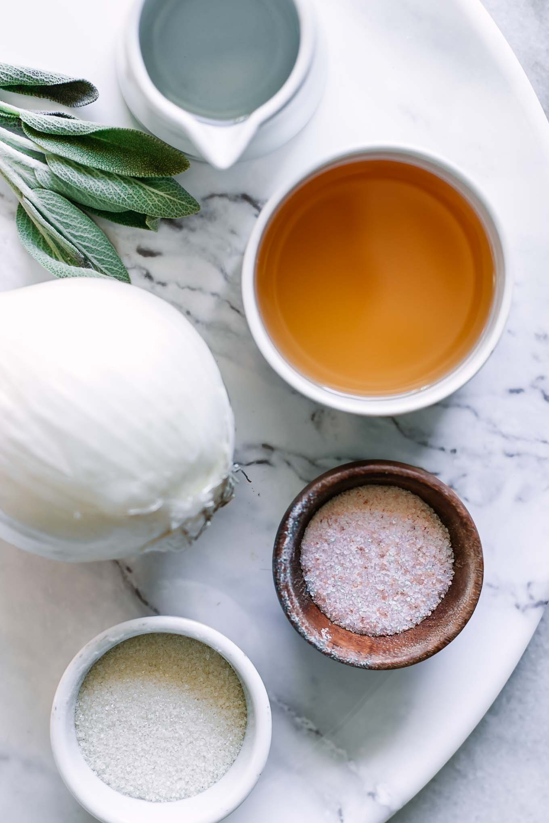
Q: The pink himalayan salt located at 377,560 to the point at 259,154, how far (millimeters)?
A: 137
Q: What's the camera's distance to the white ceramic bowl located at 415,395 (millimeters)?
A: 368
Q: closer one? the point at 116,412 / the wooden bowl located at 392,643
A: point at 116,412
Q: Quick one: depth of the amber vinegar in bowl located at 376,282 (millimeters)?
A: 378
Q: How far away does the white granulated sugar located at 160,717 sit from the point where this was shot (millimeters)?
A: 376
